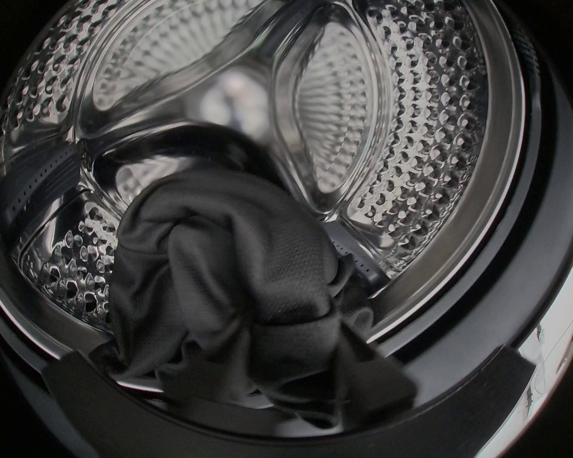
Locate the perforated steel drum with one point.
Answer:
(430, 131)

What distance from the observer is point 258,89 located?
13.6 cm

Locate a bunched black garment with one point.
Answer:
(233, 281)
